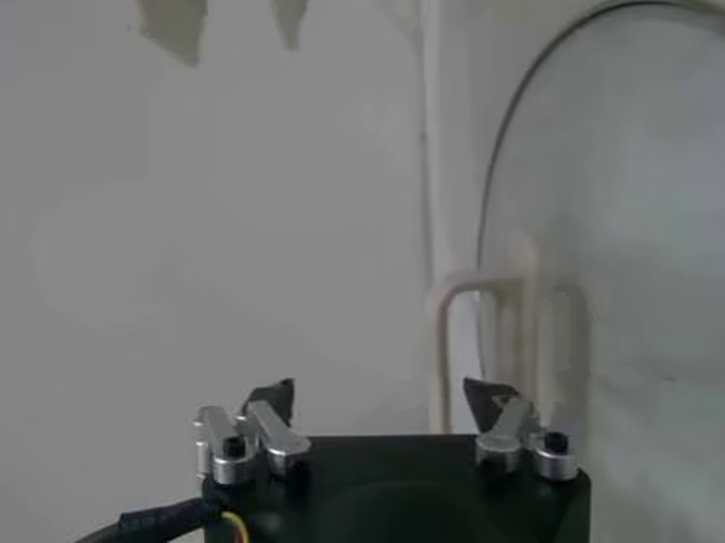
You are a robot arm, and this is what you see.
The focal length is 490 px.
- What's the z-distance of the point at (406,192) from the camera in cm? Roughly is fine. Use a full sentence.
- From the lens, the point at (406,192) is about 56 cm away.
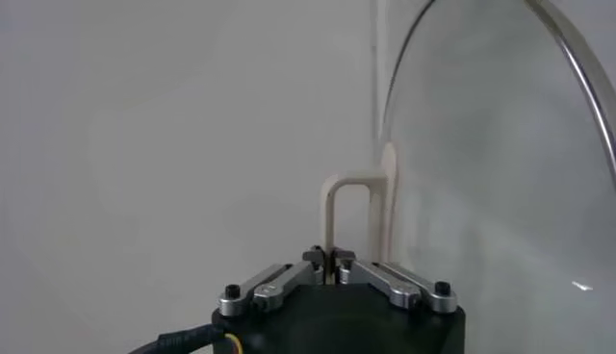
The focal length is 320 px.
- What's the z-distance of the point at (221,187) from the camera in cm? Roughly is fine. Use a full sentence.
- From the lens, the point at (221,187) is about 56 cm away.
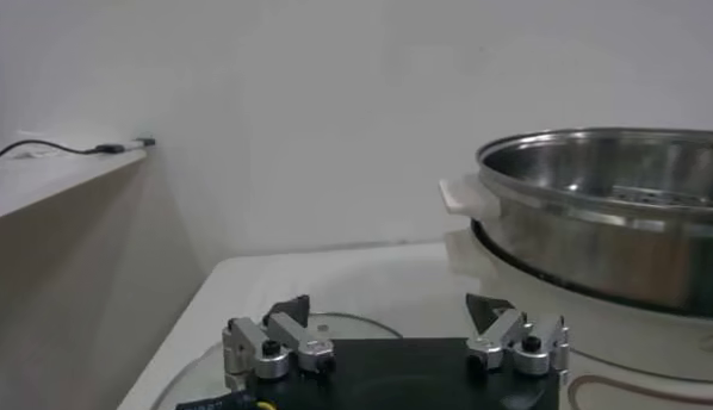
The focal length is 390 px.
- What's the z-distance of the point at (473,75) from the camera in cm? Roughly is fine. Use a full sentence.
- From the lens, the point at (473,75) is about 62 cm away.
